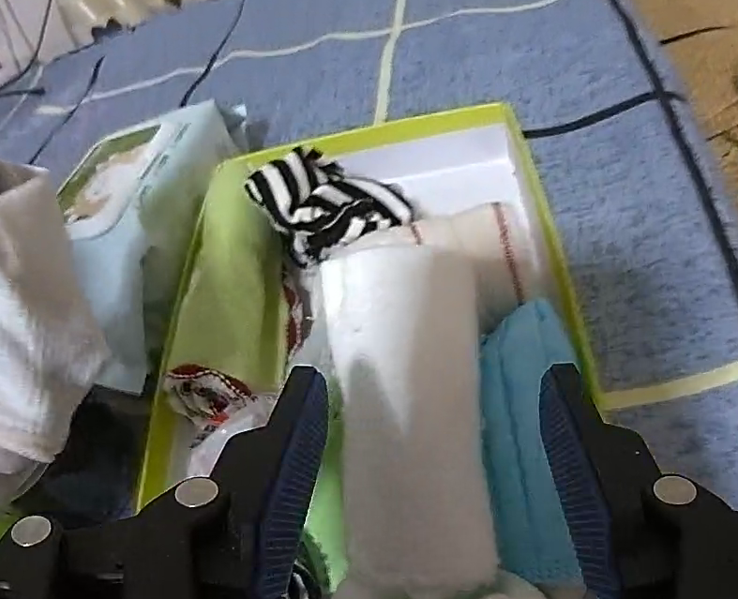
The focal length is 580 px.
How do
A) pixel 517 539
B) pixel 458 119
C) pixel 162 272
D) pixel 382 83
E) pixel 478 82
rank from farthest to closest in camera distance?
pixel 382 83 > pixel 478 82 > pixel 458 119 > pixel 162 272 > pixel 517 539

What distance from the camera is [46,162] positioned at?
44.0cm

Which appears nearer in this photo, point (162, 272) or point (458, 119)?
point (162, 272)

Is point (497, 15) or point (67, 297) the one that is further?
point (497, 15)

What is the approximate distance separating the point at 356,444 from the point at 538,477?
0.051 meters

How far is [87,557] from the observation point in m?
0.072

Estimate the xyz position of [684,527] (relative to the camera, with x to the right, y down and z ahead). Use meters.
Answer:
(0.042, 0.033, 0.067)

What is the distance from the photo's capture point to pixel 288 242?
0.241 m

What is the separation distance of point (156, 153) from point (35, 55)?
730 mm

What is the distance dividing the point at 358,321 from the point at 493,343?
0.140 ft

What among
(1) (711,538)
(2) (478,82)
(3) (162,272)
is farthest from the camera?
(2) (478,82)

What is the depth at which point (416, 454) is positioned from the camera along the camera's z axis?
149mm

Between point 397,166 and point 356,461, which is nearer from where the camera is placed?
point 356,461

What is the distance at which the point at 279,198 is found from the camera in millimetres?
221

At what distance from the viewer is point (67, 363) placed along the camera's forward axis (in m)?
0.113

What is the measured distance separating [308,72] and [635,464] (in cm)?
37.7

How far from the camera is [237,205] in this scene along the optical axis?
231 millimetres

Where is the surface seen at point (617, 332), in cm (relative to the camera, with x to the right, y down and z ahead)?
(9.4, 1.4, 20.6)

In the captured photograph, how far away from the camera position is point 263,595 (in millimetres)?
73

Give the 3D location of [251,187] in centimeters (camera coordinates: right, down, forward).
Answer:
(-4.8, -4.4, 22.7)

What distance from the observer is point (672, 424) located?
17.6 cm

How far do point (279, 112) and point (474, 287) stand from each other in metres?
0.249

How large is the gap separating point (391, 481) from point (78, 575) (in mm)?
92
